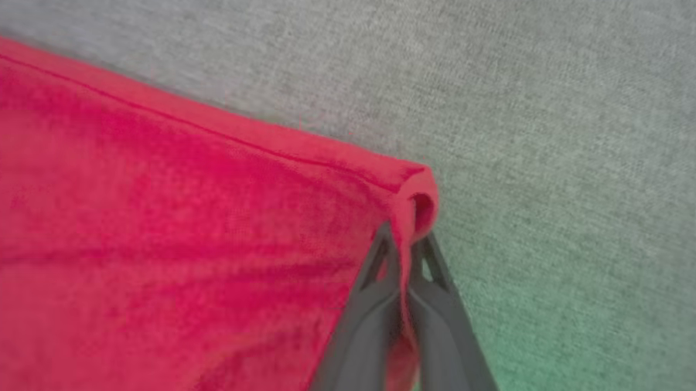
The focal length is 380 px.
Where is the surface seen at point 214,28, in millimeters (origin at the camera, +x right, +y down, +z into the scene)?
(-47, -59, 135)

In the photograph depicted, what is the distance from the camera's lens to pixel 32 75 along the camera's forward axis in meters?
0.13

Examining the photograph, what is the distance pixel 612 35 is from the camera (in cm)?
12.9

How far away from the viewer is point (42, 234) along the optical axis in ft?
0.41

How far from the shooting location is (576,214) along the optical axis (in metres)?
0.12

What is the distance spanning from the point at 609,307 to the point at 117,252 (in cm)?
15.4

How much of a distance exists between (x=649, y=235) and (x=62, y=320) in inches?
7.33

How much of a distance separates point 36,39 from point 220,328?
0.393 feet

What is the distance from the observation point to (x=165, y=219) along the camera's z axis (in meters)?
0.12

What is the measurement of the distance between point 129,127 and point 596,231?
155 mm

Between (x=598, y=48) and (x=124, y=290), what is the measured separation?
18.0 cm

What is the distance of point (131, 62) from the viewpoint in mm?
135

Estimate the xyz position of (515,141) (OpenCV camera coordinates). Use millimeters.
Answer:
(57, -18, 124)

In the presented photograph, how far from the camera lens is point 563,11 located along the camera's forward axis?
0.433 ft

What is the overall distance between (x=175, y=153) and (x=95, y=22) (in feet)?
0.20

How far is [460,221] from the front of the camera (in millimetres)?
121

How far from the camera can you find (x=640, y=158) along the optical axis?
12.2 cm

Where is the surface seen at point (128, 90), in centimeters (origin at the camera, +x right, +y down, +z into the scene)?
(-7.0, -3.4, 12.8)
